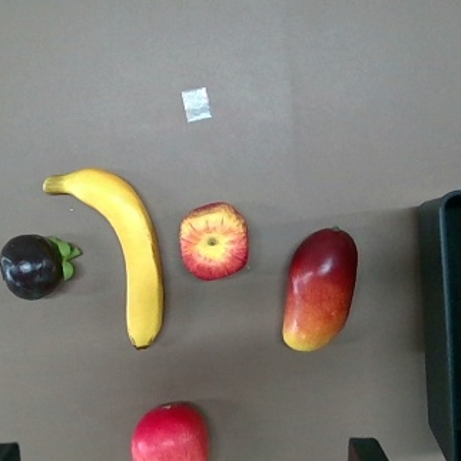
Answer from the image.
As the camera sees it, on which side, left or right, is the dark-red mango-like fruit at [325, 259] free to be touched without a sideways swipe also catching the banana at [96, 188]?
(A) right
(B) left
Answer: (A)
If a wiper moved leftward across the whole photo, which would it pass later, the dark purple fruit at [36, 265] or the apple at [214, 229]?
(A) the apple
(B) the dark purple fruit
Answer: (B)
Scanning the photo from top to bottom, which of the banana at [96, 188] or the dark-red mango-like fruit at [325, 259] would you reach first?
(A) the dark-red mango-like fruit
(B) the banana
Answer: (B)
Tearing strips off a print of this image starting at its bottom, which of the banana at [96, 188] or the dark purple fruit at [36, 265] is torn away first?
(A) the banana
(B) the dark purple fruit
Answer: (B)
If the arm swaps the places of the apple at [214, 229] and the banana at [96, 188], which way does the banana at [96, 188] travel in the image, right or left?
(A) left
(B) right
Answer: (B)
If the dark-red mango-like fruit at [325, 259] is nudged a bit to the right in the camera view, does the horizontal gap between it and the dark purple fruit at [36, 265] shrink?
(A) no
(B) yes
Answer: (A)
